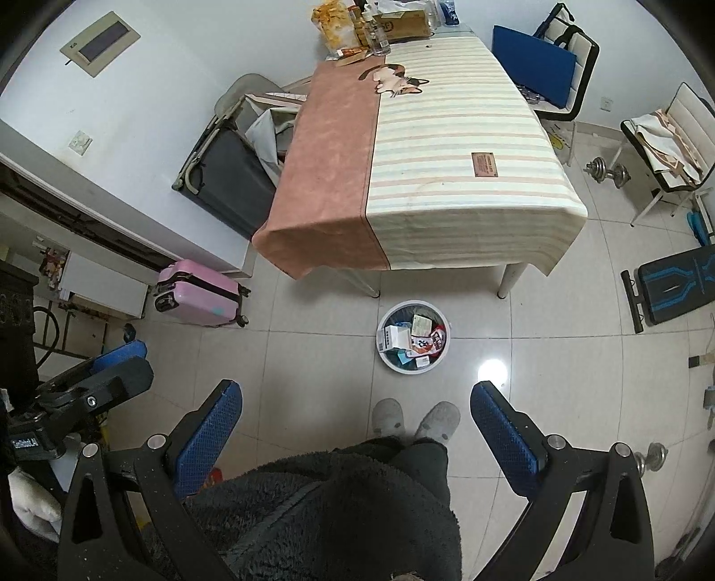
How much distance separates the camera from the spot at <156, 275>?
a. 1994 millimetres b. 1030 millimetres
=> a
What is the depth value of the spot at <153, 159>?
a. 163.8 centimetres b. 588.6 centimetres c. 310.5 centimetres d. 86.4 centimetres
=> d
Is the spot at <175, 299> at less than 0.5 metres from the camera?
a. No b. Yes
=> a
